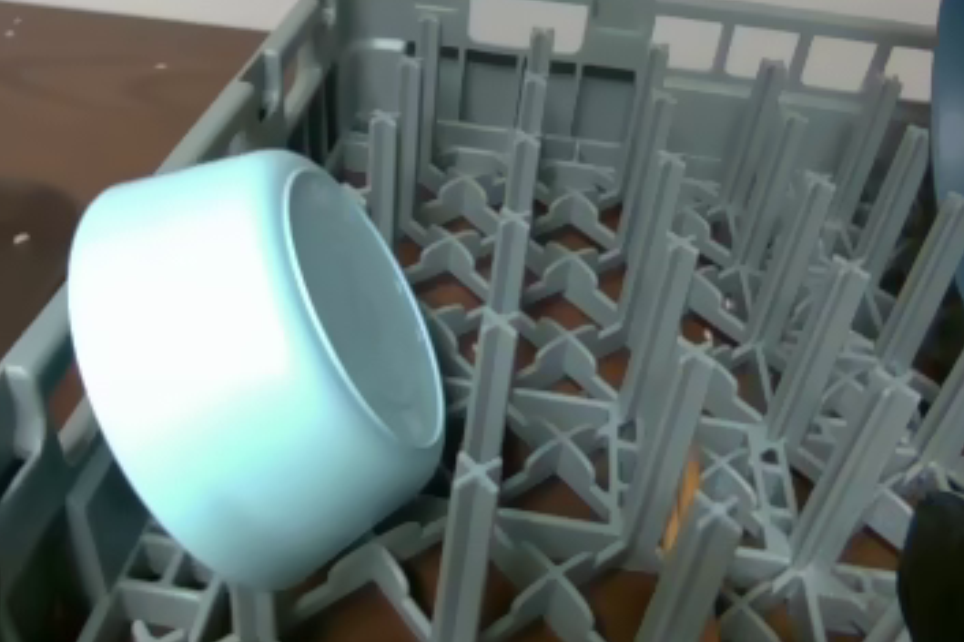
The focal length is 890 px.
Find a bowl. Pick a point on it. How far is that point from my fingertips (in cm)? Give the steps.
Where the fingertips would meet: pixel (448, 575), depth ≈ 9.5 cm
Bowl: pixel (244, 378), depth ≈ 19.1 cm
Ahead = object depth - fingertip depth = 19.1 - 9.5 = 9.6 cm
Right of the fingertips ≈ -4.4 cm
Down from the fingertips ≈ -0.7 cm
Total distance = sqrt(ahead^2 + right^2 + down^2) = sqrt(9.6^2 + (-4.4)^2 + (-0.7)^2) = 10.6 cm
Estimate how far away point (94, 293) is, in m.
0.196
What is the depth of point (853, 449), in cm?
24.6
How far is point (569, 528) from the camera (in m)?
0.277
